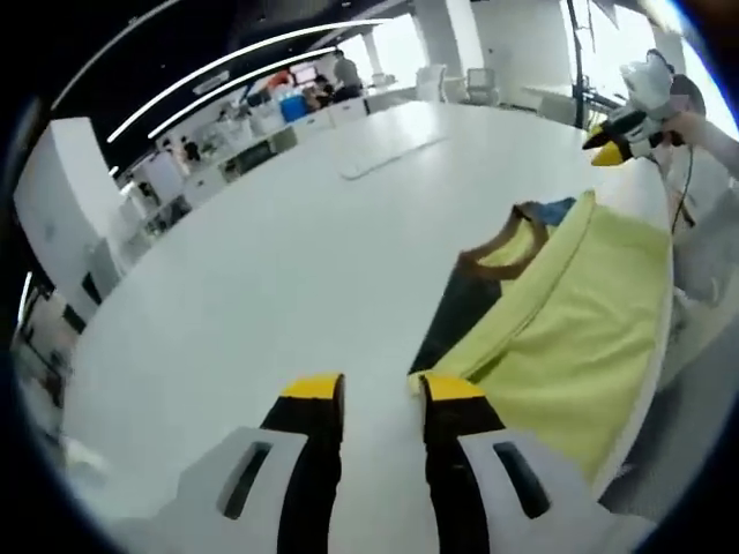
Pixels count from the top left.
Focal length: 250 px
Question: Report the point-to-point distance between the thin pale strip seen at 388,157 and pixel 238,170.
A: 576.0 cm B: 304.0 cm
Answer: B

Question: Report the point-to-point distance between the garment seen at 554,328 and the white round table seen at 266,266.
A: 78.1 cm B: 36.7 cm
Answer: B

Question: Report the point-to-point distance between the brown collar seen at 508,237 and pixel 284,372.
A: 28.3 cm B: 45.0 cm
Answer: A

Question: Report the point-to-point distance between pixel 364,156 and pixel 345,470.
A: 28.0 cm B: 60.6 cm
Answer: B

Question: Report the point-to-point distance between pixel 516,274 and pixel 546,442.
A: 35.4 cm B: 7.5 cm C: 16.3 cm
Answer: C

